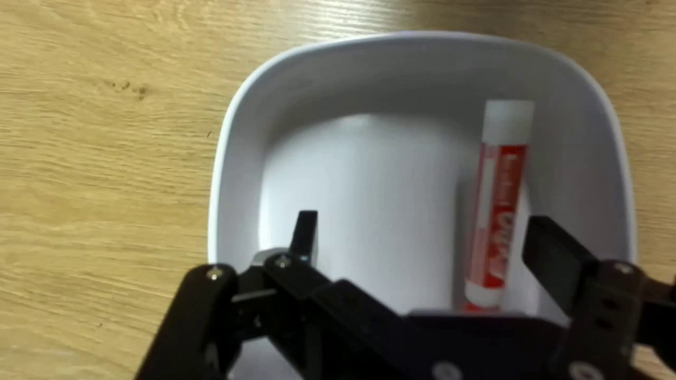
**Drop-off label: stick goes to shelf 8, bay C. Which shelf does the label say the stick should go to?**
The stick should go to shelf 8.

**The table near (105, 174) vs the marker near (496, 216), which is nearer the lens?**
marker

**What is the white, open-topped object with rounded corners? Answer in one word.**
Container

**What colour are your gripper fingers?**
Black

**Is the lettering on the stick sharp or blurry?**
Blurry

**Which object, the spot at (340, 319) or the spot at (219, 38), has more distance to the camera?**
spot at (219, 38)

